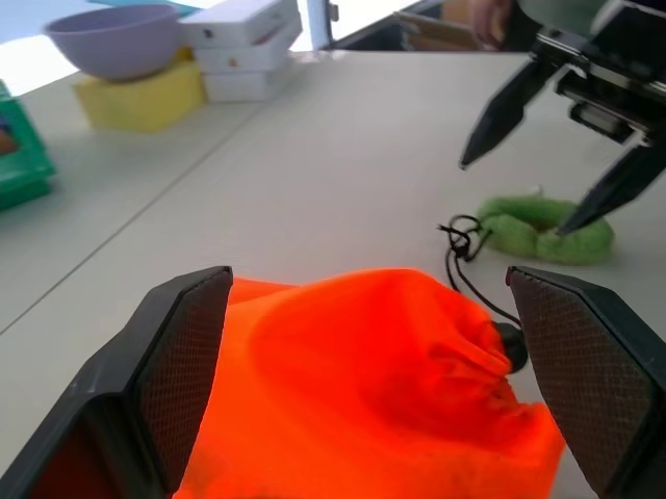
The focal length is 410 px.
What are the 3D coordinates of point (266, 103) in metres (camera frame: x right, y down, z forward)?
(-0.082, -0.186, 0.500)

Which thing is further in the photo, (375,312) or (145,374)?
(375,312)

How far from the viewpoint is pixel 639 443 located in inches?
2.40

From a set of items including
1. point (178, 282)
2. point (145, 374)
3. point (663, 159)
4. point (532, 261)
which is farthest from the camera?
point (532, 261)

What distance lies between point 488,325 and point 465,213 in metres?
0.145

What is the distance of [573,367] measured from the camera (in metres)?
0.076

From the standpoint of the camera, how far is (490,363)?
0.149 m

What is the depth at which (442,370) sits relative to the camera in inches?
5.97

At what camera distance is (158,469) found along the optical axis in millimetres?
65

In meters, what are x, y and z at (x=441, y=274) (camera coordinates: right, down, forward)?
(0.066, 0.013, 0.249)

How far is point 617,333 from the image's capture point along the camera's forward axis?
67 millimetres

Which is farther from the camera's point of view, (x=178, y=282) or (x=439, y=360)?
(x=439, y=360)

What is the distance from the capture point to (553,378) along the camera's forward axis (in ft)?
0.272

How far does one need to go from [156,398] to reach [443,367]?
11.4cm

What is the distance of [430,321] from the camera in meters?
0.158

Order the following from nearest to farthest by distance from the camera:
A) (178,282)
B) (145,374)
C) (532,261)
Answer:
(145,374) < (178,282) < (532,261)

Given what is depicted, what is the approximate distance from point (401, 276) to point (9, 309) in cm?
25.3

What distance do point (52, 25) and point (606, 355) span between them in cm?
55.9

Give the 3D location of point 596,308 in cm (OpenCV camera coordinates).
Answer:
(4.7, 1.0, 7.2)

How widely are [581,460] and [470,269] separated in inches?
7.23

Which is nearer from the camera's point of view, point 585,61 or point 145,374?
point 145,374

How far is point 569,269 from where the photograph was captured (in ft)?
0.800

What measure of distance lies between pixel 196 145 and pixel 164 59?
0.109m
